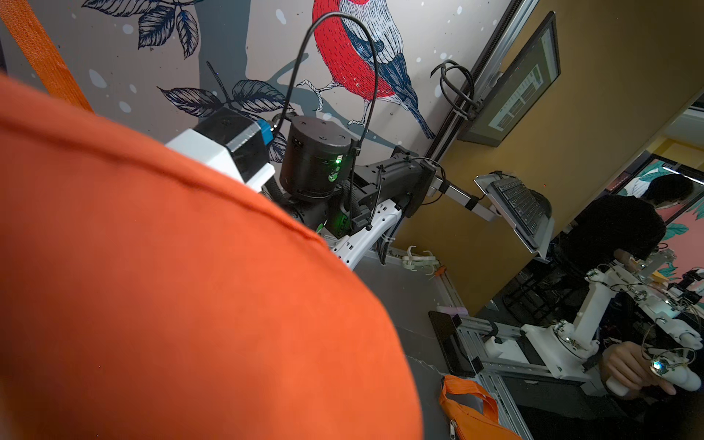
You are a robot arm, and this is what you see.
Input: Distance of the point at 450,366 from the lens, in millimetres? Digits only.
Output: 624
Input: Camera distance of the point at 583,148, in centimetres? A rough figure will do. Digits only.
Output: 83
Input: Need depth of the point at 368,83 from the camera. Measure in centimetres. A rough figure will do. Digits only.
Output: 58
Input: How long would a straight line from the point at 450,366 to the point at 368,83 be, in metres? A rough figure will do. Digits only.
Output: 0.68
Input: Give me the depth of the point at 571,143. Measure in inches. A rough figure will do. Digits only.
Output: 32
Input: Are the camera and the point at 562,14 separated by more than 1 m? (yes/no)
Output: no
